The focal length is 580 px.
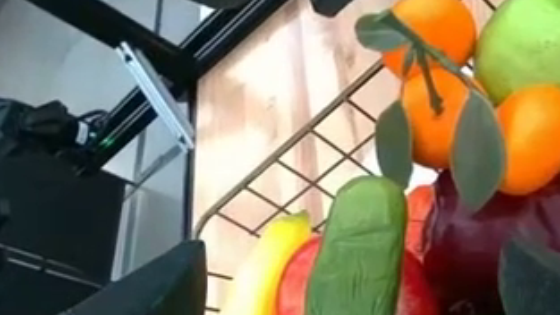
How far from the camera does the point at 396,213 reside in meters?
0.210

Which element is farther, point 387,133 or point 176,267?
point 387,133

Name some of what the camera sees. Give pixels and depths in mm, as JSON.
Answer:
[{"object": "cucumber", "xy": [346, 312], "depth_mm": 209}]

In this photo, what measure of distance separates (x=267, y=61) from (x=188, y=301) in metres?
0.564

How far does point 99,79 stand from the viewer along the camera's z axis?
11.613 feet

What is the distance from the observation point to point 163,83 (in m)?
0.729

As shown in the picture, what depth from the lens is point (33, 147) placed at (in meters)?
0.820

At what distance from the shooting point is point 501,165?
0.212m

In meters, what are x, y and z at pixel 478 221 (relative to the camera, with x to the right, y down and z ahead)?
(0.083, 0.027, 0.239)

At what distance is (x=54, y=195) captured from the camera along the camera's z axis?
2441 mm

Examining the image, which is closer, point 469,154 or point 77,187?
point 469,154

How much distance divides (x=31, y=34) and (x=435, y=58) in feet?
18.122

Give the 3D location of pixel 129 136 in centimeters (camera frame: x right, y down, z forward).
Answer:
(-21.6, -2.9, 84.2)

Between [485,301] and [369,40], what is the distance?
0.421 feet

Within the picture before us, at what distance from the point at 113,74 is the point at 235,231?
3.026m

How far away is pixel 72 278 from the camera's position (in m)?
2.365

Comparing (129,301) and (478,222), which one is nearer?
(129,301)

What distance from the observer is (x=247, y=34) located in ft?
2.304
